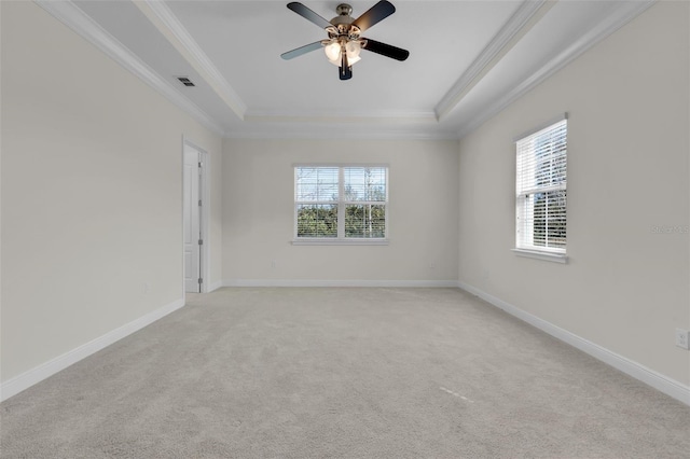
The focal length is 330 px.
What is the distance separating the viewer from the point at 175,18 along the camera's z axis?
9.39 feet

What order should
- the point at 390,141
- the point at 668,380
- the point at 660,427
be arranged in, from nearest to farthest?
the point at 660,427, the point at 668,380, the point at 390,141

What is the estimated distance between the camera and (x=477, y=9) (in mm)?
2750

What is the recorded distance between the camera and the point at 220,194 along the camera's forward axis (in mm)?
5719

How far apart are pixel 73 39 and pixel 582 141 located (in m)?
4.28

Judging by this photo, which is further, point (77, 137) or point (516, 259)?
point (516, 259)

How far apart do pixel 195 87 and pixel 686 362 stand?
499cm

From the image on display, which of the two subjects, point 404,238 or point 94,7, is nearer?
point 94,7

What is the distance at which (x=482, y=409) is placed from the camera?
190 centimetres

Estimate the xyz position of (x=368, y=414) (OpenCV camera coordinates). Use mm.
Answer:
(132, 1054, 1860)

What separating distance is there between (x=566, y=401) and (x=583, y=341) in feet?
3.56

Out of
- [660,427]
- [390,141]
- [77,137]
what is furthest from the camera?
[390,141]

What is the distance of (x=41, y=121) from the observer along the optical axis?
2.28 m

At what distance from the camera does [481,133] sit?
16.1ft

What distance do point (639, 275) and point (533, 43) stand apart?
6.95ft

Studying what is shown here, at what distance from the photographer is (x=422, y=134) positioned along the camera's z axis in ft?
18.8

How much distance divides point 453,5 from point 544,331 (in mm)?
3179

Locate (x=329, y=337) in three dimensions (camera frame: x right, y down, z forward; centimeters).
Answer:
(-15, 105, 316)

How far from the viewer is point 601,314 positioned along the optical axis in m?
2.65

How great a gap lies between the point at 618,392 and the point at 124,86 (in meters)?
4.74

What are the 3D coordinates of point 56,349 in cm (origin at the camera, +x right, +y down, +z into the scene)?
(-211, 88, 239)

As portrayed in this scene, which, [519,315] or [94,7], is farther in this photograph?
[519,315]

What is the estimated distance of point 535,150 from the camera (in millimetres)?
3645
